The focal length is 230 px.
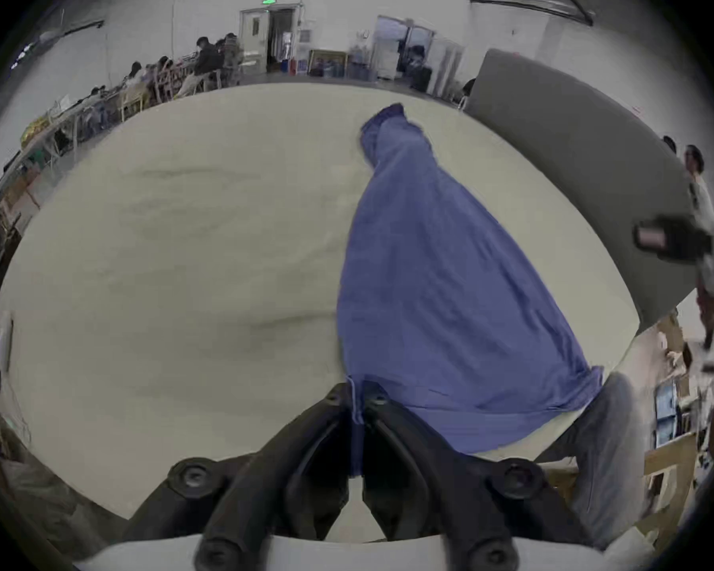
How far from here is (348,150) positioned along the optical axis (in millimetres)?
373

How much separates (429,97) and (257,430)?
23.084 ft

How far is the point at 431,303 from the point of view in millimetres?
199

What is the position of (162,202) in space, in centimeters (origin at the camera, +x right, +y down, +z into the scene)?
(-28.5, -12.3, 23.5)

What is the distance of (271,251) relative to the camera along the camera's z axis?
220 mm

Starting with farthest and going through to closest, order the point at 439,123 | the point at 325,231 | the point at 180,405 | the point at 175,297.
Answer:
the point at 439,123
the point at 325,231
the point at 175,297
the point at 180,405

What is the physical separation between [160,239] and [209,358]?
0.172 m

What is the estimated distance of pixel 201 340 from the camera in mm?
159

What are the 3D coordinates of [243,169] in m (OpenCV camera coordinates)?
(-0.178, -0.184, 0.296)

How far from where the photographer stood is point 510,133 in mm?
793

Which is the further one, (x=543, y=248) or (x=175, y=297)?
(x=543, y=248)

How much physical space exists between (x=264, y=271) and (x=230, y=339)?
0.073m

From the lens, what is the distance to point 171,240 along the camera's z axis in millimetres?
204

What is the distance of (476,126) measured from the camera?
826mm

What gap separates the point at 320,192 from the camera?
0.937ft

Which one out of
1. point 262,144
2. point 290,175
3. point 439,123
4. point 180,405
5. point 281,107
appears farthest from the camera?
point 439,123

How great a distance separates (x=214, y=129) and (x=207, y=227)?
386 mm

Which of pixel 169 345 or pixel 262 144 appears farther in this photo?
pixel 262 144

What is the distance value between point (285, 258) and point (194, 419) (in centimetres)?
16.9

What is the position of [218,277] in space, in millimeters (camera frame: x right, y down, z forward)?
(-133, -8, 193)

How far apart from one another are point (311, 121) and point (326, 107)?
0.547ft

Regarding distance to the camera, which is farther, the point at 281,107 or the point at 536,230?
the point at 281,107

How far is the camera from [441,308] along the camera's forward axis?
19.8 centimetres
